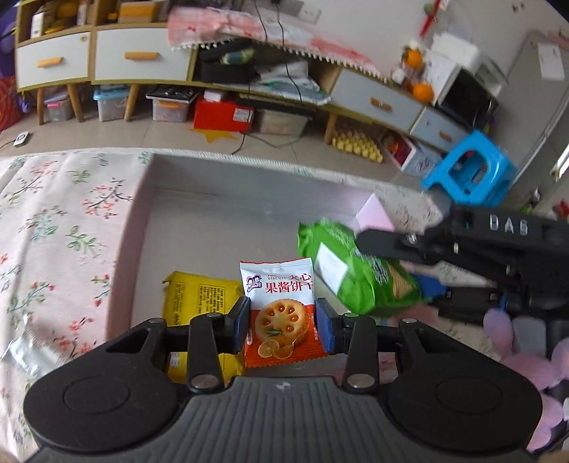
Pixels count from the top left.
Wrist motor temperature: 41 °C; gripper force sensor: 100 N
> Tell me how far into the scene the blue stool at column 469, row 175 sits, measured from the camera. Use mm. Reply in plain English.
Measured from the camera, the blue stool at column 469, row 175 is 1262 millimeters away.
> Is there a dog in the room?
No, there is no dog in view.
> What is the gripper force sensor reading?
100 N
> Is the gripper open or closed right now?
Closed on a small packet
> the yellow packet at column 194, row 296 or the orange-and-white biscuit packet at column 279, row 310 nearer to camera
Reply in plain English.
In the comparison between the yellow packet at column 194, row 296 and the orange-and-white biscuit packet at column 279, row 310, the closer to the camera is the orange-and-white biscuit packet.
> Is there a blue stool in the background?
Yes, a blue stool stands on the floor in the background.
